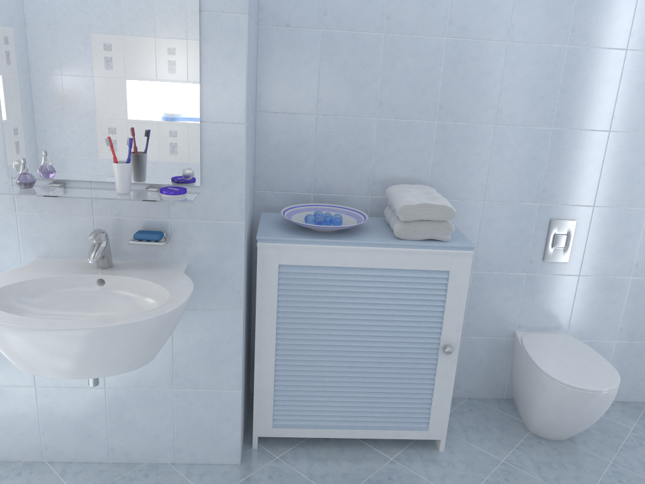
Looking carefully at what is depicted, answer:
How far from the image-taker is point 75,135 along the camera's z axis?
5.91 ft

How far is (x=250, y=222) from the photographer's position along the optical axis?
2232 mm

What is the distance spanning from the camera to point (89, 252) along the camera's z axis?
1.77 m

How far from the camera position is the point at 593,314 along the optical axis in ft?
8.77

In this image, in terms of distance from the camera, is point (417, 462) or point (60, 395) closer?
point (60, 395)

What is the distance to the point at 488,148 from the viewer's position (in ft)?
7.88

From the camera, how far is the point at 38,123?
1785 millimetres

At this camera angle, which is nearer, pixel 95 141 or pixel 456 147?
pixel 95 141

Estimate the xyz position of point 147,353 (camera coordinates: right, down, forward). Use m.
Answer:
(-0.51, 0.32, 1.63)

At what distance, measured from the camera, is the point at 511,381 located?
2.76 metres

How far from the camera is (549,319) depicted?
2668mm

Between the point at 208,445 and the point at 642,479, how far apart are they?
1766 mm

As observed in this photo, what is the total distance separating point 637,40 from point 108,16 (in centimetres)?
204

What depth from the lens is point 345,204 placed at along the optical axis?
244cm

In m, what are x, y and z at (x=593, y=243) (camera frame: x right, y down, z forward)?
(1.24, 0.01, 2.56)

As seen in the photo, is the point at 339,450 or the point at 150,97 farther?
the point at 339,450

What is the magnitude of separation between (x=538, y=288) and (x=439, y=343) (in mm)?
699

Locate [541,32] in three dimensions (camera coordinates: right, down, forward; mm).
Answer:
(889, -850, 2268)

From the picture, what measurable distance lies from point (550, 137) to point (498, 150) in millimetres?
227

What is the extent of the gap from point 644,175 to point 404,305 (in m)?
1.27

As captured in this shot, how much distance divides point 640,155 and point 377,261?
4.32 ft

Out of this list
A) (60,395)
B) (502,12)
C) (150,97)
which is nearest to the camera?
(150,97)

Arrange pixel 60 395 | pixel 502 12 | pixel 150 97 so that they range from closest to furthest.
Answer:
pixel 150 97 → pixel 60 395 → pixel 502 12
